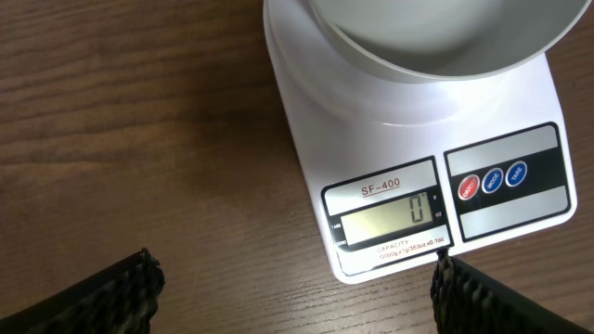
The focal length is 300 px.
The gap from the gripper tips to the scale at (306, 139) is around 0.088 m.
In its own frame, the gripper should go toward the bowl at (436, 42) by 0.072 m right and 0.062 m up.
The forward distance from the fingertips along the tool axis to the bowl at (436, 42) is 0.099 m.
